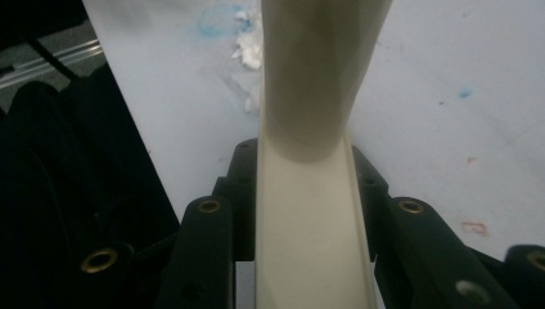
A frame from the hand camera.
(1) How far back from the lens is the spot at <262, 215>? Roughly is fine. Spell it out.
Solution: seventy-six millimetres
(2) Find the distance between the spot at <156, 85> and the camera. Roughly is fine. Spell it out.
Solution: two hundred nineteen millimetres
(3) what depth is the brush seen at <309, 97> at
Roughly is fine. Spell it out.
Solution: seventy-one millimetres
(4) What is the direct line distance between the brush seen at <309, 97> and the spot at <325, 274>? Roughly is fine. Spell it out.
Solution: forty-four millimetres
